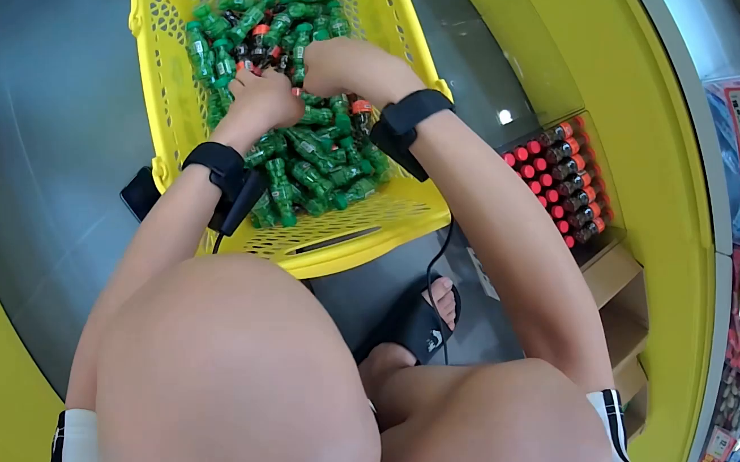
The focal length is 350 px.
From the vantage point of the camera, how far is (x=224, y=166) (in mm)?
258

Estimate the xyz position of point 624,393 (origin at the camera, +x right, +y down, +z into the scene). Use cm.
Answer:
(55.0, 31.7, 53.3)

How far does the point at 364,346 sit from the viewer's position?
58.7 cm

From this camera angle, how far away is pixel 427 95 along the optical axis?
0.841 ft

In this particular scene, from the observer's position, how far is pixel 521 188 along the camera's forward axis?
239mm

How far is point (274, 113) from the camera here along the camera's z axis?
311mm

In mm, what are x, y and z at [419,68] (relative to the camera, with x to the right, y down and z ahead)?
(54, -180, 350)

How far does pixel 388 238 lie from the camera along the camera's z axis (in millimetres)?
355

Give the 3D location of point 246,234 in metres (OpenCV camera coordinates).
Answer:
(-0.180, 0.001, 0.486)

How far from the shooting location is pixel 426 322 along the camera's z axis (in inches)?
22.21

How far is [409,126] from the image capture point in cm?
24.7

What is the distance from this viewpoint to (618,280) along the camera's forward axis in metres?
0.492
